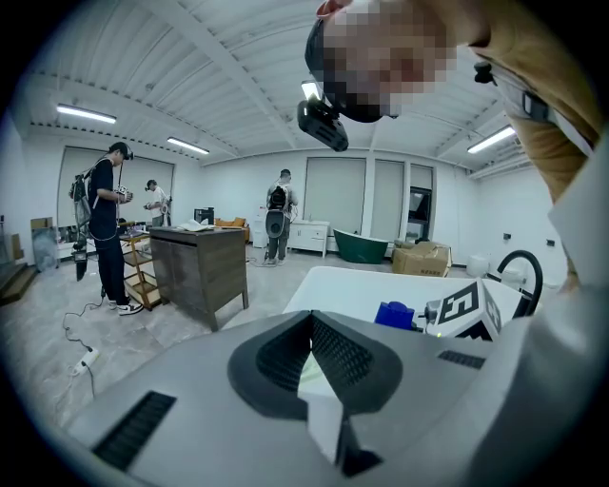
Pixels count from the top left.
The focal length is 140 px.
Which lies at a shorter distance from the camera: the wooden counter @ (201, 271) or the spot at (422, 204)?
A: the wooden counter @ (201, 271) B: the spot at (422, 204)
A
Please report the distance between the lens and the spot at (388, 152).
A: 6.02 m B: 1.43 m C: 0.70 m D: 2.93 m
D
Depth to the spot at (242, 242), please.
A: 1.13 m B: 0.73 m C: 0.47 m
A
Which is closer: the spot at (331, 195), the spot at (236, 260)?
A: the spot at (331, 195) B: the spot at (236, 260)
B
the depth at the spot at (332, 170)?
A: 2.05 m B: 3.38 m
B
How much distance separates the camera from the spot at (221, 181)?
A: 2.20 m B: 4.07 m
B
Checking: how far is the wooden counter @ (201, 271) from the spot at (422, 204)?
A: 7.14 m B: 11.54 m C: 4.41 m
C
